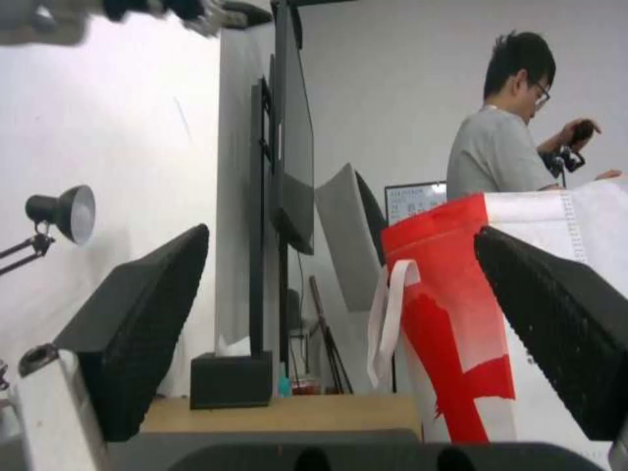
**Question:** Point (364, 71) is further than point (185, 144) by how much?
(A) 212 centimetres
(B) 54 centimetres
(C) 107 centimetres
**Answer:** (A)

**Question:** In this image, which is closer: point (233, 411) or point (496, 316)?
(A) point (496, 316)
(B) point (233, 411)
**Answer:** (A)

**Question:** Of point (178, 104) and point (354, 282), which one is farther from the camera?
(A) point (354, 282)
(B) point (178, 104)
**Answer:** (A)

**Question:** Guess how far point (109, 67) is from the lens.
(A) 355 centimetres
(B) 59 centimetres
(C) 108 centimetres
(D) 196 centimetres
**Answer:** (C)

**Question:** Next, the distance between point (185, 144) and point (496, 316).
(A) 98 centimetres
(B) 52 centimetres
**Answer:** (A)

**Question:** For the log: distance between point (354, 282) and point (364, 71)?
(A) 185 centimetres
(B) 341 centimetres
(C) 100 centimetres
(D) 629 centimetres
**Answer:** (A)

